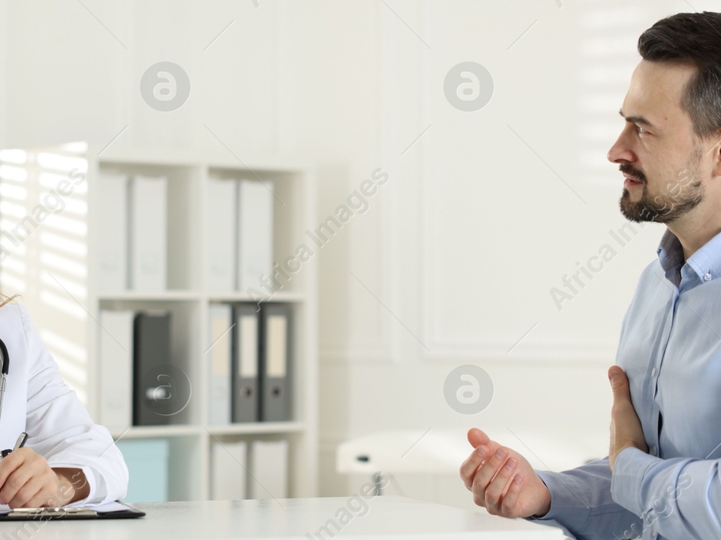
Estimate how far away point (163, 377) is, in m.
3.73
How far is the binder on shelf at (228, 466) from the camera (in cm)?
386.7
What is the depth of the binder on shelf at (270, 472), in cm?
395.5
